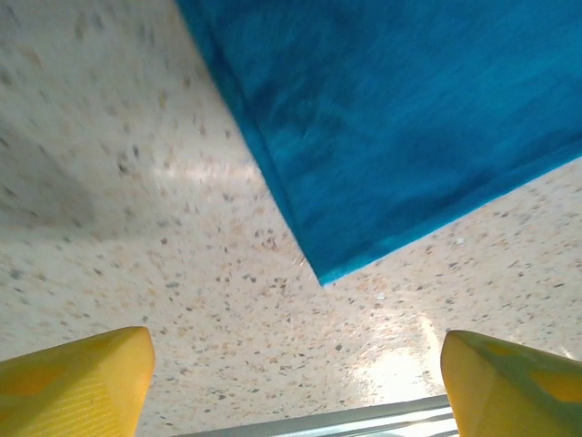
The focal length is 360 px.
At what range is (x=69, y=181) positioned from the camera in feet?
0.320

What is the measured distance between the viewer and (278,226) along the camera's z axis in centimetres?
12.3

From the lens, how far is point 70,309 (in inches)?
4.83

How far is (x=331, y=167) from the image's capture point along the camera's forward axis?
0.112 metres

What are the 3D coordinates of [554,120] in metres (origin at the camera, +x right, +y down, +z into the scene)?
(0.089, -0.033, 0.119)

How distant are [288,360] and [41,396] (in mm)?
123

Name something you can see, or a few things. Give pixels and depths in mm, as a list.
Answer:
- t-shirt (381,119): 106 mm

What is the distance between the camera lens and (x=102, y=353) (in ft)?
0.245

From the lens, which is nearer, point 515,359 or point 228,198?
point 515,359

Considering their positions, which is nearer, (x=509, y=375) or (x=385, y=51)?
(x=509, y=375)

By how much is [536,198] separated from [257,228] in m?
0.116

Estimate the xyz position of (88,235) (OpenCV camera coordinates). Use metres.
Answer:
(-0.062, 0.005, 0.108)

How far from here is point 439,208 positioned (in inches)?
5.25

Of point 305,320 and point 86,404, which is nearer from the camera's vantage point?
point 86,404

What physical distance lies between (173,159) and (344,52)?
0.056 m

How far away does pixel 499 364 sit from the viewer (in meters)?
0.070

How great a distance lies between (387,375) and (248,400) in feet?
0.259

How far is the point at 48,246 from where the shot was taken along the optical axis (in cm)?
10.7
